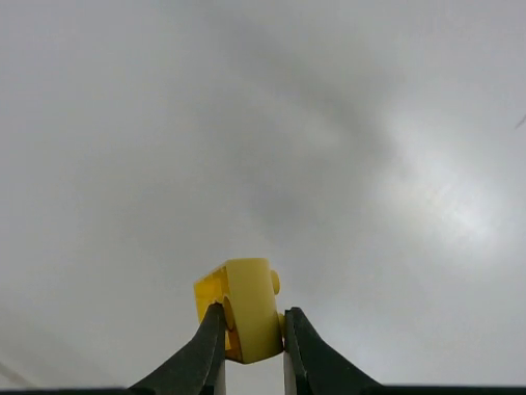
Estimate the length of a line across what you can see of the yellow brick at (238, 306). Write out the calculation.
Physical span ≈ 3.3 cm
Endpoints: (234, 258), (243, 363)
Span in pixels = √((243 - 234)² + (363 - 258)²) = 105 px
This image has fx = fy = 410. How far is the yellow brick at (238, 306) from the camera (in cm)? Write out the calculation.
Distance = focal length · physical span / span in pixels = 410 · 3.3 / 105 = 12.9 cm
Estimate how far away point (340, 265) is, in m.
0.332
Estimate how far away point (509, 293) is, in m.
0.312
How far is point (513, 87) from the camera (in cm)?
27.0
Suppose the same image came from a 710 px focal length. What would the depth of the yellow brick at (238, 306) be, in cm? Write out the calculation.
Distance = focal length · physical span / span in pixels = 710 · 3.3 / 105 = 22.3 cm
